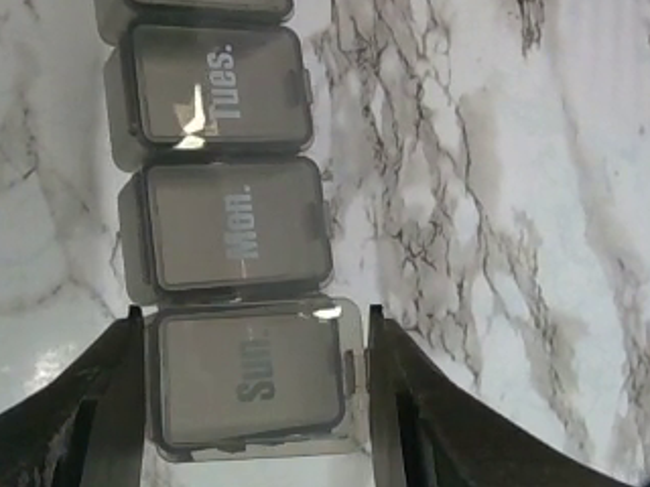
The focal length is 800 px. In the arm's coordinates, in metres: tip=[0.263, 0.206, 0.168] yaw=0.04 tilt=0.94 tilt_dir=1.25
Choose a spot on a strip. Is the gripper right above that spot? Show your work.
Strip: pixel (216, 90)
Where the gripper would land: (259, 340)
Offset right in the picture ≈ -0.002 m
Offset up in the picture ≈ 0.049 m
Picture right, in the arm's axes = (cos(yaw), sin(yaw)) = (cos(0.04), sin(0.04)) = (0.999, 0.040)
Picture up, in the arm's axes = (-sin(yaw), cos(yaw)) = (-0.040, 0.999)
Move = offset right × picture right + offset up × picture up = -0.002 × (0.999, 0.040) + 0.049 × (-0.040, 0.999) = (-0.004, 0.049) m
Goal = tip + move = (0.263, 0.206) + (-0.004, 0.049) = (0.259, 0.255) m
Distance to move = √((-0.004)² + 0.049²) = 0.049 m
Lined up (within 0.02 m)? 0.049 ≥ 0.02, so no
